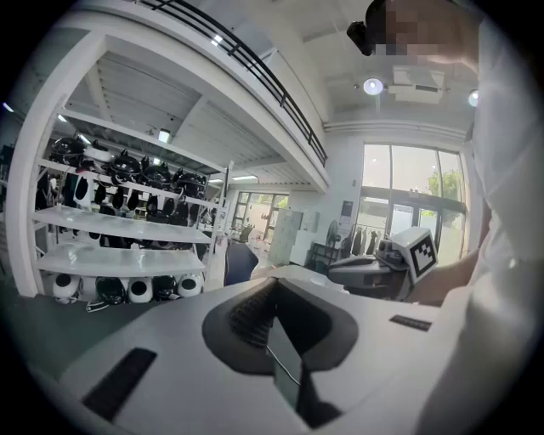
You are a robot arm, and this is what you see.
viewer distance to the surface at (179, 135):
7 ft
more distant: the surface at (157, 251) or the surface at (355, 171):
the surface at (355, 171)
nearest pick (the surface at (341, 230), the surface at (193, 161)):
the surface at (193, 161)
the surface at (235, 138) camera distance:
8 ft
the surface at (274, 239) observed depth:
14 ft
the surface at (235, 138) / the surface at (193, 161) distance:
5 ft
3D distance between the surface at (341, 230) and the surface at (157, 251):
14 ft
